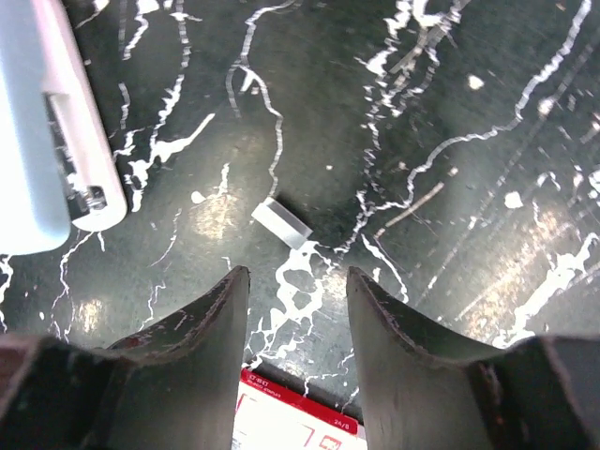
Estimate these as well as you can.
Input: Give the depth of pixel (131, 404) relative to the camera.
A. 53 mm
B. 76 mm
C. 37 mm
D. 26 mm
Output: A
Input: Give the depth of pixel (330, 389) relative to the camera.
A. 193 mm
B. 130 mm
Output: A
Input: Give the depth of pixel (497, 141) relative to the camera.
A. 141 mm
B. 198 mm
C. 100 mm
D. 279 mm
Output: A
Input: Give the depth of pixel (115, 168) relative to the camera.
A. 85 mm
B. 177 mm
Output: B
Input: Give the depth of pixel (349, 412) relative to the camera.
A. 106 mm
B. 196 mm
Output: B
